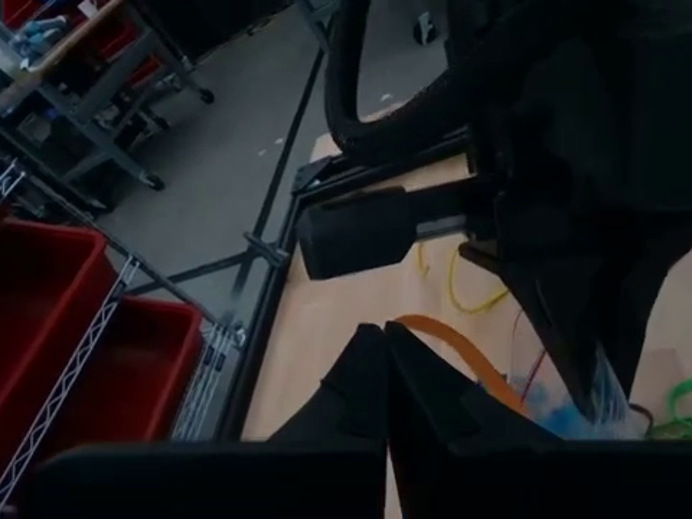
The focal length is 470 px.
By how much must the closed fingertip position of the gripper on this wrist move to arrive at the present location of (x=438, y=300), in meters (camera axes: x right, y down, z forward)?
(0.079, 0.019, 0.340)

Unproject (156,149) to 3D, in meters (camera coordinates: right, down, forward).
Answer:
(-1.559, -0.907, 3.841)

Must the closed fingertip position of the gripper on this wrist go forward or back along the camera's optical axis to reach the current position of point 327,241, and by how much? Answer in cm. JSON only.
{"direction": "forward", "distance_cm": 2.0}

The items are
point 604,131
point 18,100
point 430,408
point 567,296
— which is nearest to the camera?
point 430,408

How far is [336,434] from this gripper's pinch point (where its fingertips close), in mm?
51

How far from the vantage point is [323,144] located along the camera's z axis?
0.77 metres

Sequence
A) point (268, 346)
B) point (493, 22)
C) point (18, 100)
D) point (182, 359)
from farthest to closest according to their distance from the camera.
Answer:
point (18, 100), point (182, 359), point (268, 346), point (493, 22)

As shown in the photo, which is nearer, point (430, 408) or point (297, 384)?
point (430, 408)

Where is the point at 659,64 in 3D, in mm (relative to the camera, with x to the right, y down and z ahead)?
(56, -35, 83)

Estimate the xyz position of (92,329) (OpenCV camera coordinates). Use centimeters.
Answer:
(-58.7, 16.2, 107.7)

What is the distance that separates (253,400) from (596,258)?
42.2cm

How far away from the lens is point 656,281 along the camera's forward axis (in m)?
0.15

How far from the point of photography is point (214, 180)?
111.60 inches

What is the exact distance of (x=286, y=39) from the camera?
385.5cm

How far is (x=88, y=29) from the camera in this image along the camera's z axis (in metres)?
3.10

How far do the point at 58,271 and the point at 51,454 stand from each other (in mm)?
433

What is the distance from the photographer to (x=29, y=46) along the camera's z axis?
3.37 m

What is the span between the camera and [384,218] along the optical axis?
13.3cm

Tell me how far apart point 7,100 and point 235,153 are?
4.832 ft

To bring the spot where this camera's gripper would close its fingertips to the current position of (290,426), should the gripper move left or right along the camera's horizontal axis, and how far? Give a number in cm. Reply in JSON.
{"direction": "left", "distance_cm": 1.8}

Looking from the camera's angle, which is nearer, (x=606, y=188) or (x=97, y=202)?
(x=606, y=188)

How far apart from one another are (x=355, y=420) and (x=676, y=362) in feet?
1.09

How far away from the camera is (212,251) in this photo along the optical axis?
7.555 ft

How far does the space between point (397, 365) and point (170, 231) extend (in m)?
2.83

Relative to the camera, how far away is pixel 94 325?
1.08 meters

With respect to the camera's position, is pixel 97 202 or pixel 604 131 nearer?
pixel 604 131

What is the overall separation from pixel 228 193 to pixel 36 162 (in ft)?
5.10
